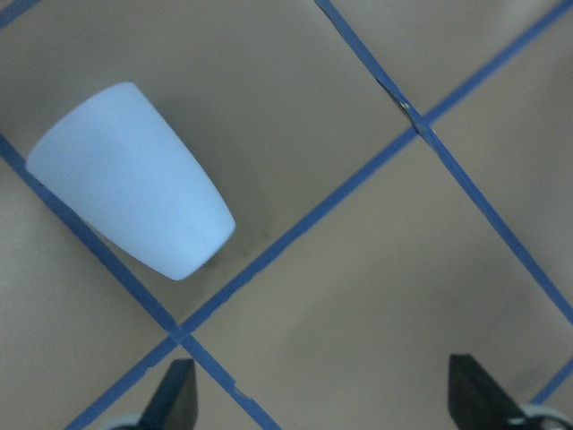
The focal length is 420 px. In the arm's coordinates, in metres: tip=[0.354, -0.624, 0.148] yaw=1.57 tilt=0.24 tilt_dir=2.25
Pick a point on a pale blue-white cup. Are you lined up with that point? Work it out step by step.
Pale blue-white cup: at (114, 161)
Going straight down, the gripper lands at: (268, 305)
Error right in the image ≈ -0.093 m
Error up in the image ≈ 0.093 m
Image right, in the arm's axes = (cos(yaw), sin(yaw)) = (cos(1.57), sin(1.57)) = (0.001, 1.000)
Image up, in the arm's axes = (-sin(yaw), cos(yaw)) = (-1.000, 0.001)
Move = error right × image right + error up × image up = -0.093 × (0.001, 1.000) + 0.093 × (-1.000, 0.001) = (-0.093, -0.093) m
Target = tip + move = (0.354, -0.624) + (-0.093, -0.093) = (0.261, -0.717) m
Length of the move = √((-0.093)² + (-0.093)²) = 0.132 m
Lined up (within 0.02 m)? 0.132 ≥ 0.02, so no
